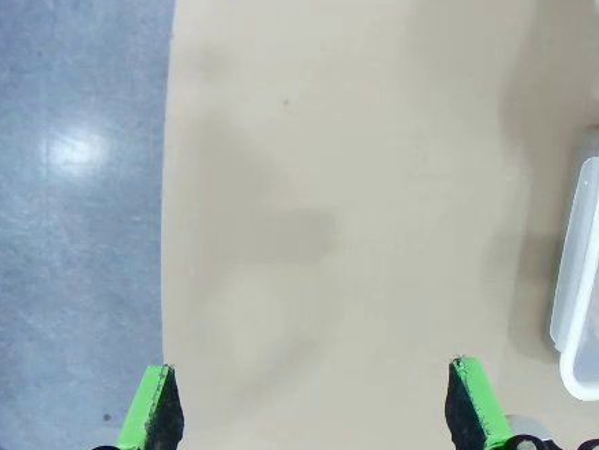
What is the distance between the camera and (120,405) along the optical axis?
1.305 m

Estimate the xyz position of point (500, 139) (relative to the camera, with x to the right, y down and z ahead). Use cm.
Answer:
(13.0, -5.7, 30.2)

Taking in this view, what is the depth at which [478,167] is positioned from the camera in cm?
30.6

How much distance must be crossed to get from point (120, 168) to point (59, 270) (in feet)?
1.100

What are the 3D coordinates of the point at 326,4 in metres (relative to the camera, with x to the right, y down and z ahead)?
(0.015, -0.137, 0.287)

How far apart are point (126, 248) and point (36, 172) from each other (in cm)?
32.1

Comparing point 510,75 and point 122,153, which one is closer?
point 510,75

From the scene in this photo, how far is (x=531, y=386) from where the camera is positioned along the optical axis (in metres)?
0.340

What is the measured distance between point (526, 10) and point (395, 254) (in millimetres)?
188

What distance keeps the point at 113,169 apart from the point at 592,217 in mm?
1113

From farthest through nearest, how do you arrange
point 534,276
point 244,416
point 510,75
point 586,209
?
point 244,416 → point 534,276 → point 510,75 → point 586,209

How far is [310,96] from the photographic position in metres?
0.299

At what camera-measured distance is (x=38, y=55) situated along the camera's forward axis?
110.5cm

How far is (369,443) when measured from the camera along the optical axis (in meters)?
0.352

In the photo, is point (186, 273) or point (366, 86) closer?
point (366, 86)

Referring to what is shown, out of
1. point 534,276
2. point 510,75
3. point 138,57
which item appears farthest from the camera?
point 138,57

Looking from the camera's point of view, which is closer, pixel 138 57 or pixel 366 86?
pixel 366 86

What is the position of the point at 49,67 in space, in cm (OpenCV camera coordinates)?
(-64.1, -40.1, 111.1)

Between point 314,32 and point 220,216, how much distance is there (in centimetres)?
13.0

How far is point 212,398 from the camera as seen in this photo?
345 mm

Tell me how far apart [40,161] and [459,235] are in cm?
116.4

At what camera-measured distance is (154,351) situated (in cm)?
126.2

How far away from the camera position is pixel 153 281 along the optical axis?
1.218 m
